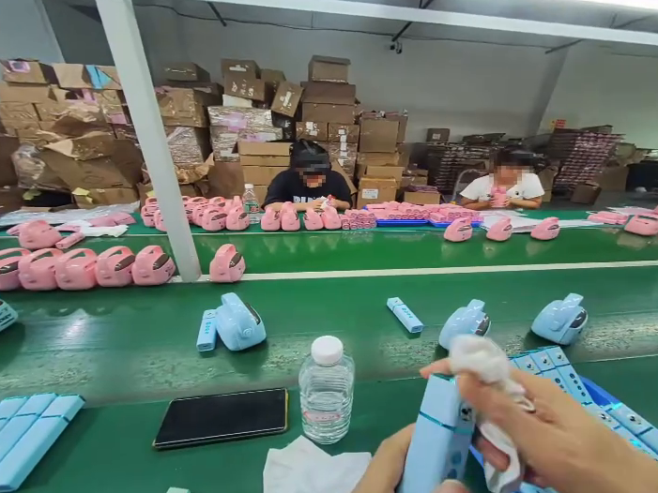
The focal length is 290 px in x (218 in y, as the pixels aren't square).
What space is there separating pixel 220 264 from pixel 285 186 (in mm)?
931

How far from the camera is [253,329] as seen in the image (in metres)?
0.553

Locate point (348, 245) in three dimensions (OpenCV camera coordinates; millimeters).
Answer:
(97, -12, 1370)

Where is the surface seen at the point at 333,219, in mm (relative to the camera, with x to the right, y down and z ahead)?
(21, -154, 1245)

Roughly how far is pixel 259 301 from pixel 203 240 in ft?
2.239

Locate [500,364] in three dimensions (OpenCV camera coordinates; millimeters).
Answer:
(113, 103, 188)

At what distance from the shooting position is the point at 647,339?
0.609 metres

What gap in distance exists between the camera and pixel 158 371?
536 millimetres

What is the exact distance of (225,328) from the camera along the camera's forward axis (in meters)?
0.554

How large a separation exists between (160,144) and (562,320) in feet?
3.073

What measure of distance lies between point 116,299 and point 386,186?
324.6 centimetres

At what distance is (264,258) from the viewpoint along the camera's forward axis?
1.432m

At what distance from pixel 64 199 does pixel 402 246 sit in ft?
13.054

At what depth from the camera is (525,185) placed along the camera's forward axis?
1712 mm

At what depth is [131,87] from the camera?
1.769ft

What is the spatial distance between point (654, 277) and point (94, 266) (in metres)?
1.922

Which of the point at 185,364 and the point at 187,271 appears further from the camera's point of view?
the point at 187,271

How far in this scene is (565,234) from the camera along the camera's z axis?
133.6cm

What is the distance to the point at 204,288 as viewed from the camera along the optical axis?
84.6cm
